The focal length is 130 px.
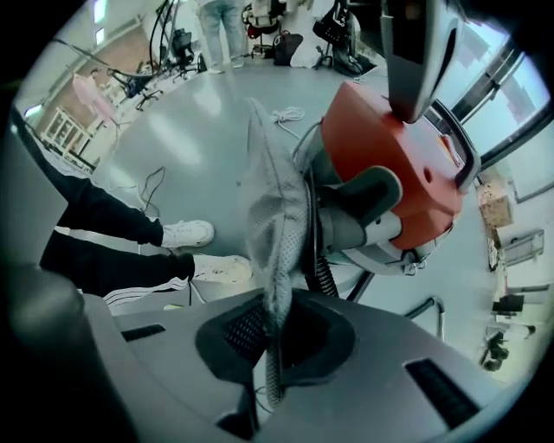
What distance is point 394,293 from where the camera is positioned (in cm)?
42.7

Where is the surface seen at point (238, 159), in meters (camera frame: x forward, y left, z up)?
(0.563, 0.194, 0.300)

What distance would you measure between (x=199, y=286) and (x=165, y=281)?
8.37 inches

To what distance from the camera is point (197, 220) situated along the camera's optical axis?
49.5cm

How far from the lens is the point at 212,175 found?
54.4cm

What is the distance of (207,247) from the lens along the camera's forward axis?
0.472m

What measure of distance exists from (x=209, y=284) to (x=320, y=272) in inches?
18.30

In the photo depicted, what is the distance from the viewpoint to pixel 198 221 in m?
0.466

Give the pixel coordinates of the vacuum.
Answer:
(389, 138)

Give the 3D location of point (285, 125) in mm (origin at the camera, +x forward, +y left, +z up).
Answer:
(622, -29, 543)

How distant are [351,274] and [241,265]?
0.423 meters

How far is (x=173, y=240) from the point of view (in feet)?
1.289

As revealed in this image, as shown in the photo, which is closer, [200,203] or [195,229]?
[195,229]

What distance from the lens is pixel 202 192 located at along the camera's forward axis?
523 millimetres

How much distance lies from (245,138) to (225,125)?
0.610ft

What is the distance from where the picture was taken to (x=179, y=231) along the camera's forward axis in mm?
406

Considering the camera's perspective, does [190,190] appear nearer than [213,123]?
Yes
